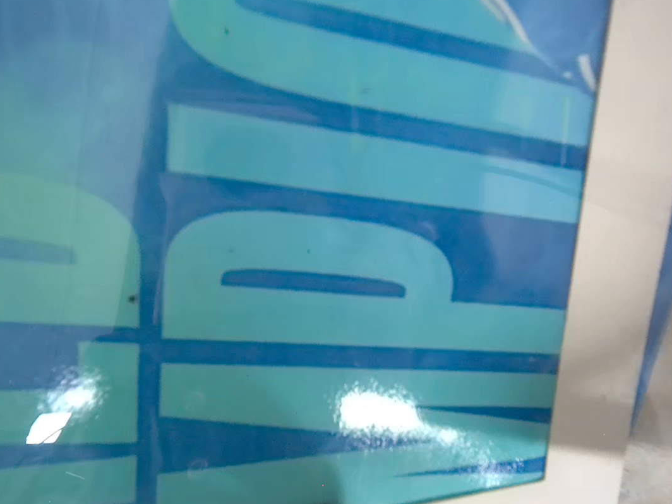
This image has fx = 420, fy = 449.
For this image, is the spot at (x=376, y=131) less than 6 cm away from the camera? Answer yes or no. no
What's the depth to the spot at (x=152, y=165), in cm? I'd estimate 7.2 cm.
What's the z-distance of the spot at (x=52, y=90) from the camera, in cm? Its depth is about 6.6 cm.
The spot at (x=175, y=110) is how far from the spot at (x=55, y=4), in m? Best guess: 0.021 m.
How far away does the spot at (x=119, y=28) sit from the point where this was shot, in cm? Depth: 6.7 cm.
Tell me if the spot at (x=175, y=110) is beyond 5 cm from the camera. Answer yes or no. yes
